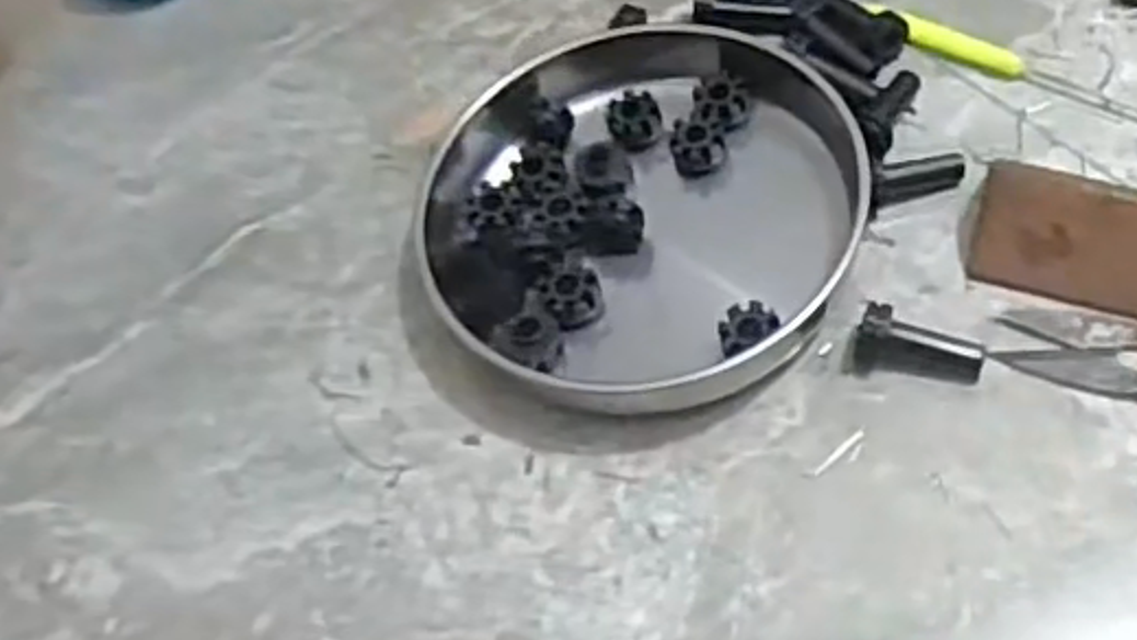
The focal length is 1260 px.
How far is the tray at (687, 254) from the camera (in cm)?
40.6
